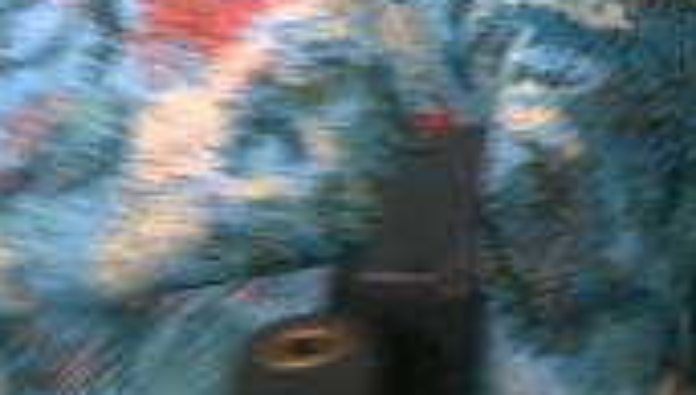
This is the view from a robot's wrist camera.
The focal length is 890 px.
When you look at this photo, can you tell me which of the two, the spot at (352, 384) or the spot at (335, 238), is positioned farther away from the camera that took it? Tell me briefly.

The spot at (335, 238).

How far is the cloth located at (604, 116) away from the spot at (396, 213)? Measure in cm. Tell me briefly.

2.2 cm

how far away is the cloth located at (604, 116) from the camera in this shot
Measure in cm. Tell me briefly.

About 8.2 cm from the camera.

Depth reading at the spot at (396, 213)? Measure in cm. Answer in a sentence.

The camera is 8.3 cm from the spot at (396, 213).

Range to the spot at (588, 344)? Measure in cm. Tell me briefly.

8.0 cm from the camera.

